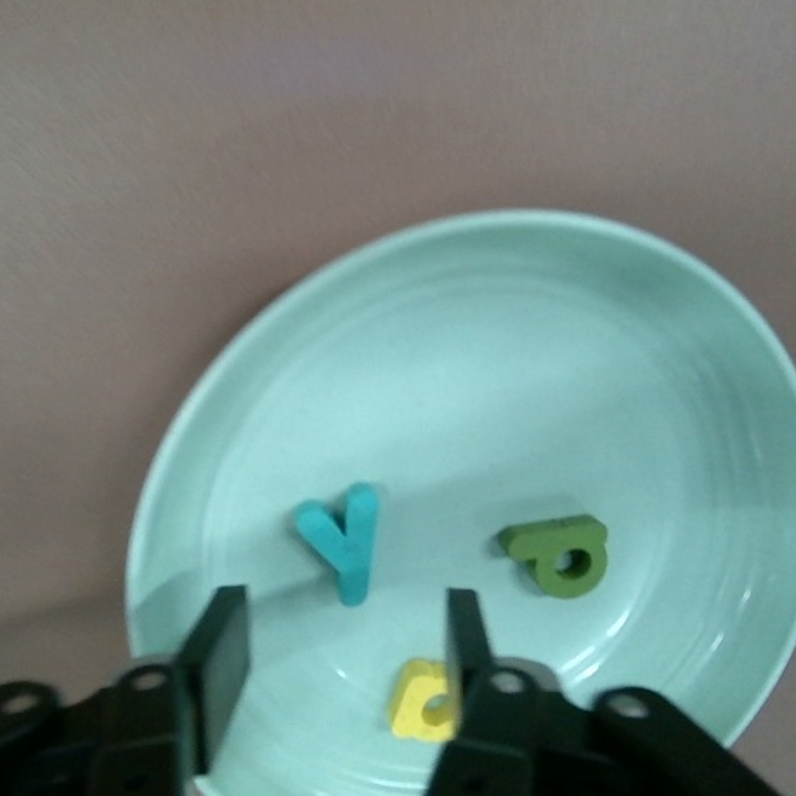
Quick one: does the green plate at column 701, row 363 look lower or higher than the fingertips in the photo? Higher.
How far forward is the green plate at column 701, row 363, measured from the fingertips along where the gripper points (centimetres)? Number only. 3.6
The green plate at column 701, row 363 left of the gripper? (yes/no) No.
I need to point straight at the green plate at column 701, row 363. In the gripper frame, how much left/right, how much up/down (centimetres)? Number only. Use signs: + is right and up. 10.0, 6.1
